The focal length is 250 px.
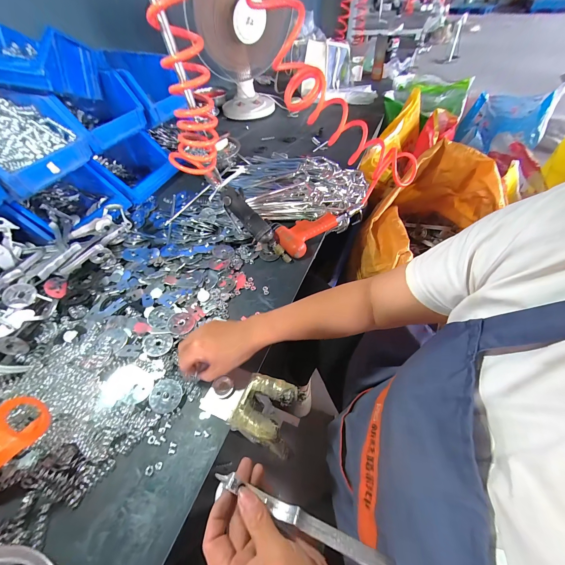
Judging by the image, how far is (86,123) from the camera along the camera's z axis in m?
0.765

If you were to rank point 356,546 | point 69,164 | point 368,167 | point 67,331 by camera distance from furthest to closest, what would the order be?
point 368,167 → point 69,164 → point 67,331 → point 356,546

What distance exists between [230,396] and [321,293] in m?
0.212

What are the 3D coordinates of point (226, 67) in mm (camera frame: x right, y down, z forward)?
(-230, -880, 1036)

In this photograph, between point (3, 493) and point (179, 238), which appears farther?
point (179, 238)

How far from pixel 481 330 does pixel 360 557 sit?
22.2 centimetres

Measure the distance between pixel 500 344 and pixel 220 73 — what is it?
54.02 inches

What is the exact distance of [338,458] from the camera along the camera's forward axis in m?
0.391

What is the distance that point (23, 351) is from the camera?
429mm

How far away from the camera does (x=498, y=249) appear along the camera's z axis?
21.1 cm

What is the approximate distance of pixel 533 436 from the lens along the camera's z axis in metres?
0.168

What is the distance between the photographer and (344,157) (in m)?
0.951

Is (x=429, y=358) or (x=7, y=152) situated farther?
(x=7, y=152)

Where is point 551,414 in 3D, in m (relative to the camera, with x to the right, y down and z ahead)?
(0.172, 0.084, 0.162)

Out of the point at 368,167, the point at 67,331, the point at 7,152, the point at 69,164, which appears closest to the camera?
the point at 67,331

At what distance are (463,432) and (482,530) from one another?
5.6 centimetres

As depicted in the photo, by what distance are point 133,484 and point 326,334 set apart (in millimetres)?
323

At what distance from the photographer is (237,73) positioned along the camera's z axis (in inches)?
42.54

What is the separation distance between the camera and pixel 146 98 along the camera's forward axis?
0.699 metres

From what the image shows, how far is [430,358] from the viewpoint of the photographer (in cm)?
26.2

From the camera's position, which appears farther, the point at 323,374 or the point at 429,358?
the point at 323,374

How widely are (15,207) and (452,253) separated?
2.674ft

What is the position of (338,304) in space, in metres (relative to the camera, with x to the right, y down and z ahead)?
(0.085, 0.033, 0.386)
